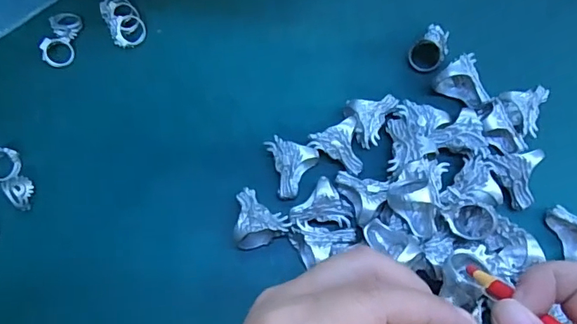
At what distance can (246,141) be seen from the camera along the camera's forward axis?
315 millimetres

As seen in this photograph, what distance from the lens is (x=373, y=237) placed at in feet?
0.905

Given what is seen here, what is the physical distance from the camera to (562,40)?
0.334m

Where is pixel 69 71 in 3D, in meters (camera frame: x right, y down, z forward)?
(-0.156, -0.065, 0.332)

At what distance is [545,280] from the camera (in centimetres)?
19.9

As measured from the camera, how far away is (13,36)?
1.124 ft

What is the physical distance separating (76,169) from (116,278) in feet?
0.258

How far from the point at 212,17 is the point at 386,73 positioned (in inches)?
5.29

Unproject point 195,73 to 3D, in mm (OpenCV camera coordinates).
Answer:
(-66, -63, 331)

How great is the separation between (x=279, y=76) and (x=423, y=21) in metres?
0.113

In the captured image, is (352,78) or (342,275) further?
(352,78)

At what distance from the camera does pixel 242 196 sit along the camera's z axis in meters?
0.293

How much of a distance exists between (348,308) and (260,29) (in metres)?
0.232

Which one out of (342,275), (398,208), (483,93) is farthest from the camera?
(483,93)

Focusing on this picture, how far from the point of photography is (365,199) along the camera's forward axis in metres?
0.282

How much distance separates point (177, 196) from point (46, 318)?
4.24 inches

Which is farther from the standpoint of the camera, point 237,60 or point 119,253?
point 237,60

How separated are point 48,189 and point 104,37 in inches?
4.54

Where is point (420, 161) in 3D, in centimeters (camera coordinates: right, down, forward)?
(8.1, 0.0, 28.7)

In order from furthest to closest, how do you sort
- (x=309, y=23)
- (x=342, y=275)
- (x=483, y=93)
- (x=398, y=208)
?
(x=309, y=23) > (x=483, y=93) > (x=398, y=208) > (x=342, y=275)

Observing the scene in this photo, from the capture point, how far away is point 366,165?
31.0 cm

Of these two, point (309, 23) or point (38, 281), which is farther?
point (309, 23)

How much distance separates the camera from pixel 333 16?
0.343 metres
